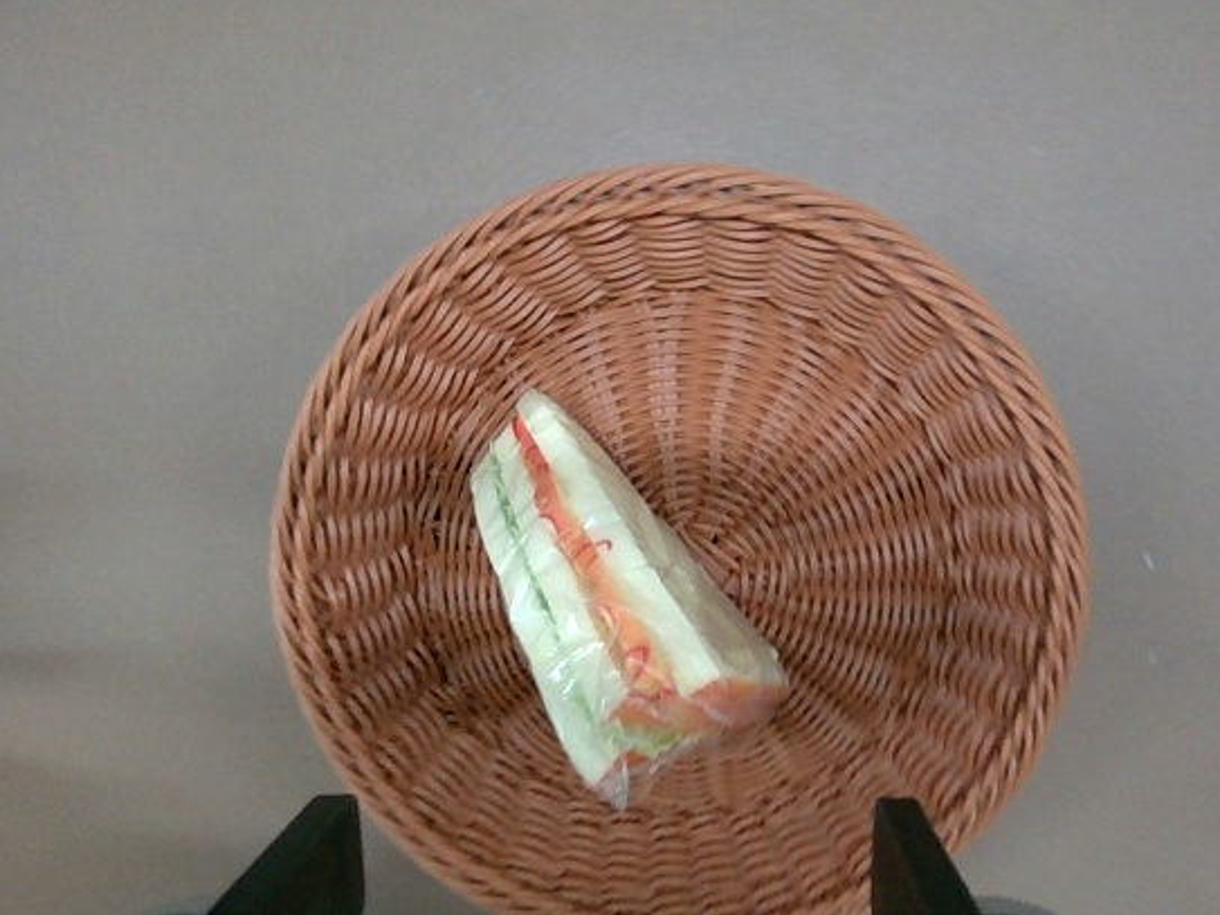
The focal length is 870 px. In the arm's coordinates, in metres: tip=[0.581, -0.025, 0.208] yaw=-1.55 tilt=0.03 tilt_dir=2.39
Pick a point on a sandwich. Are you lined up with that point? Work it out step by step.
Sandwich: at (612, 612)
Going straight down, the gripper lands at: (651, 658)
Offset right in the picture ≈ -0.012 m
Offset up in the picture ≈ 0.009 m
Picture right, in the arm's axes = (cos(yaw), sin(yaw)) = (cos(-1.55), sin(-1.55)) = (0.021, -1.000)
Picture up, in the arm's axes = (-sin(yaw), cos(yaw)) = (1.000, 0.021)
Move = offset right × picture right + offset up × picture up = -0.012 × (0.021, -1.000) + 0.009 × (1.000, 0.021) = (0.009, 0.012) m
Target = tip + move = (0.581, -0.025) + (0.009, 0.012) = (0.590, -0.013) m
Distance to move = √(0.009² + 0.012²) = 0.015 m
Lined up (within 0.02 m)? 0.015 < 0.02, so yes
